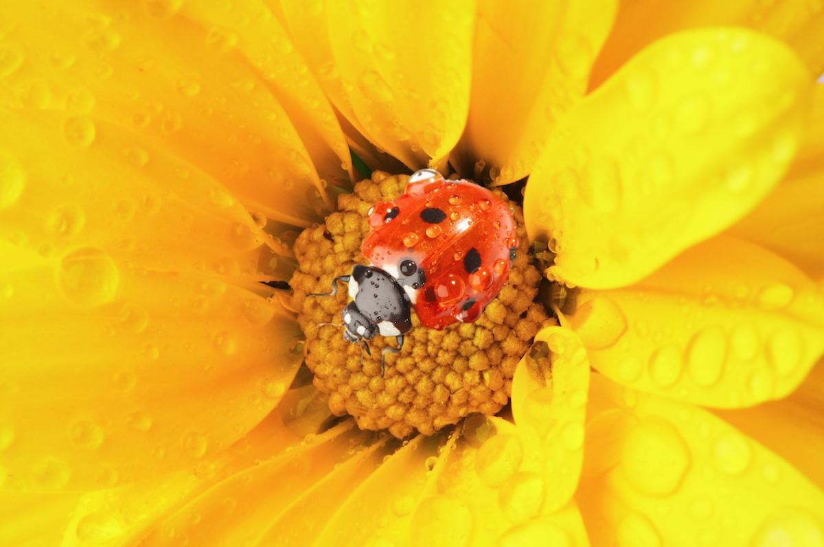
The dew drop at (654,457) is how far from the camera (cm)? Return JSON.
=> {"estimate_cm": 4.2}
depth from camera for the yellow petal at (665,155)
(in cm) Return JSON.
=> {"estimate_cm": 3.6}
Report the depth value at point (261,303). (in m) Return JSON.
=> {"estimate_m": 0.053}
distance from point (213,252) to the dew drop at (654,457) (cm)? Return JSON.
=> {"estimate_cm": 2.2}
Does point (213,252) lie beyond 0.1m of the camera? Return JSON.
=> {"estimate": false}
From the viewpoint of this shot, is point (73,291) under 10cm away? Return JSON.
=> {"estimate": true}
